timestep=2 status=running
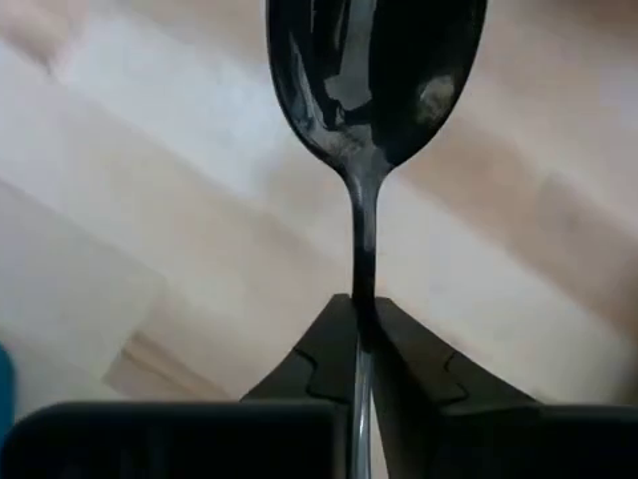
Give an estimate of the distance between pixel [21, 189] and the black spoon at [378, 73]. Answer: 143 mm
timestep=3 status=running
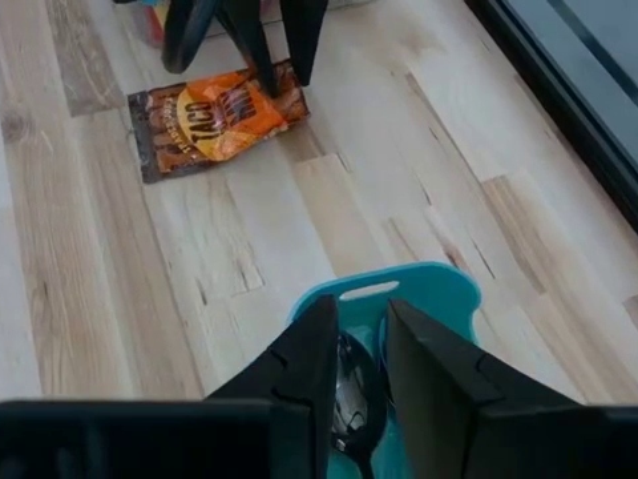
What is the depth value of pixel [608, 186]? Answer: 330 mm
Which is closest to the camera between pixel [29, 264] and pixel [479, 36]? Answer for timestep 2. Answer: pixel [479, 36]
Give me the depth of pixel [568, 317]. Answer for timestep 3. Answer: 284 mm
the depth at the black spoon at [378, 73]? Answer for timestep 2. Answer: 87 mm
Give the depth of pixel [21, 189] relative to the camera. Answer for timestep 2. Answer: 160 mm
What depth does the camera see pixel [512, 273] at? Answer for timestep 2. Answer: 189 mm
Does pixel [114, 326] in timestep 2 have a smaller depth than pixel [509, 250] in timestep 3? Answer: yes
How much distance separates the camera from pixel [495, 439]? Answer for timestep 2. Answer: 43 mm
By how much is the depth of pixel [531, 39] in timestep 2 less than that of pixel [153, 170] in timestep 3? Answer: 100 mm
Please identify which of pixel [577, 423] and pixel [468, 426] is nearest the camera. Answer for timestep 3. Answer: pixel [577, 423]
